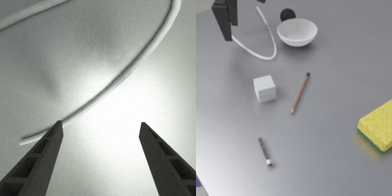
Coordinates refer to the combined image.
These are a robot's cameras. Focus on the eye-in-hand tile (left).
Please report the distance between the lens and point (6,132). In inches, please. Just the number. 5.9
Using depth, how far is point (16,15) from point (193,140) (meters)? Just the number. 0.216
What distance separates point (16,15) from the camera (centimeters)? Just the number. 9.9
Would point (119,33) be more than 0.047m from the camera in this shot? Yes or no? yes
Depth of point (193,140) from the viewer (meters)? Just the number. 0.157
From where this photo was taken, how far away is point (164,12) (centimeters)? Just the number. 10.4
